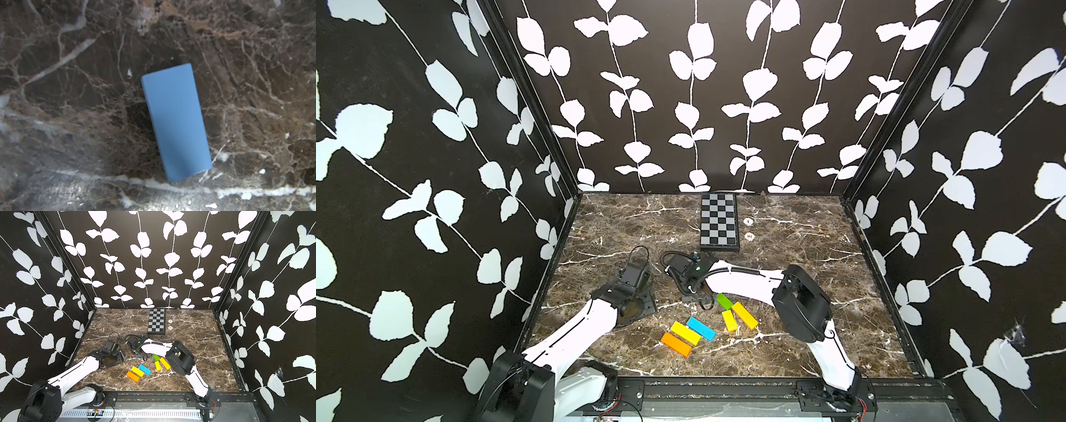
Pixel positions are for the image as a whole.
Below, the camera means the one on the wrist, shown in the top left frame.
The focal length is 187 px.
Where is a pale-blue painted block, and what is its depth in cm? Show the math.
Position in the image: (176, 121)
Edge pixels: (165, 69), (192, 175)
Size in pixels = sqrt((192 - 165)^2 + (175 - 69)^2) = 109 px
Actual size ≈ 6.0 cm
Distance from the camera = focal length * actual size / size in pixels = 187 * 6.0 / 109 = 10.3 cm
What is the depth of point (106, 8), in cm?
10.6
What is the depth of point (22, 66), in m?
0.102
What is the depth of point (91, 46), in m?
0.107
